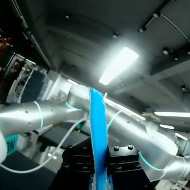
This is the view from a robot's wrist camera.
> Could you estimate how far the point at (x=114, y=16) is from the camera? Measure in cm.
165.5cm
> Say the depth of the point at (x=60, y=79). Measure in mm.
5146mm
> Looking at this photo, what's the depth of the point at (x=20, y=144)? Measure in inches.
45.5in
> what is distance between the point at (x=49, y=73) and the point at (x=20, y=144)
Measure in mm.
4543mm
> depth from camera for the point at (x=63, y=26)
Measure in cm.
256.4cm
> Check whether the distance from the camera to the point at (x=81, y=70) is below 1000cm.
yep
